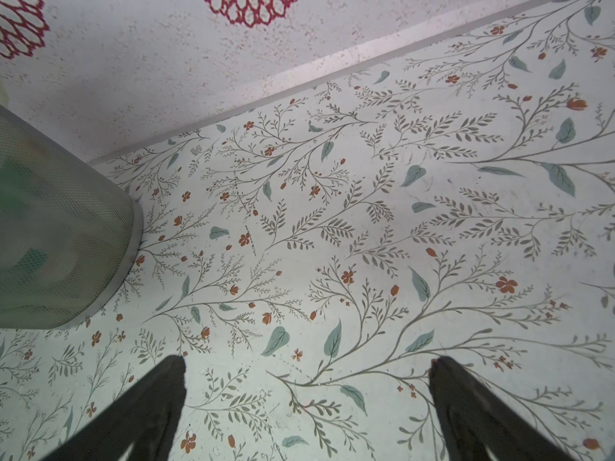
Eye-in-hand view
relative depth the surface at 443,112 wrt the surface at 603,325 - 0.122 m
relative depth the surface at 153,261 wrt the surface at 323,339 - 0.119 m
the surface at 207,384 camera depth - 0.277 m
the surface at 24,272 range from camera - 0.287 m
the surface at 19,247 distance from lens - 0.278 m
